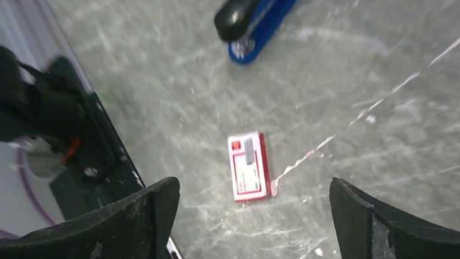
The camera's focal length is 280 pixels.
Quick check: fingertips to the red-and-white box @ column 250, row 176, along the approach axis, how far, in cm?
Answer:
8.4 centimeters
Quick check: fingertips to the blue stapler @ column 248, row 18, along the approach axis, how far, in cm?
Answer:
19.4 centimeters
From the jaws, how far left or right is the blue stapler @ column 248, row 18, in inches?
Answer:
Left 0.4 inches
